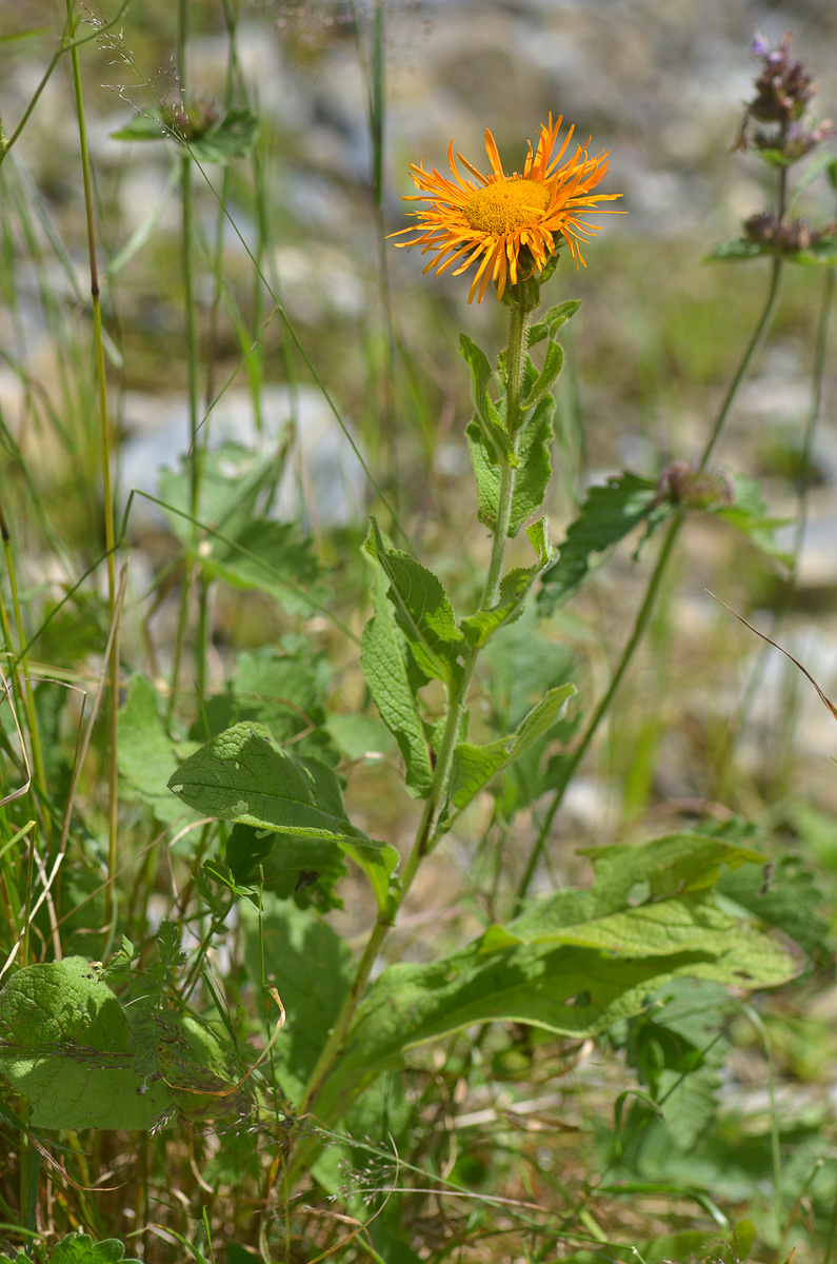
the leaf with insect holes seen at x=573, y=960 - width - 4.2 centimeters
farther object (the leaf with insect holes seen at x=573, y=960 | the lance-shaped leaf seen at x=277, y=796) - the leaf with insect holes
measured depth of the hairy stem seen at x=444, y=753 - 39.3 centimeters
